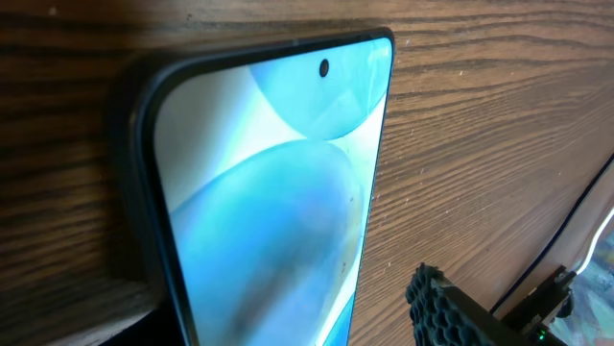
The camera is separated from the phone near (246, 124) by 6.1 centimeters.
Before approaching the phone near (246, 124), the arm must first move 1.1 centimeters left and 5.4 centimeters up.
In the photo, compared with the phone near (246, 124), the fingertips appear lower.
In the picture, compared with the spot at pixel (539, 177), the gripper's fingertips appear lower.
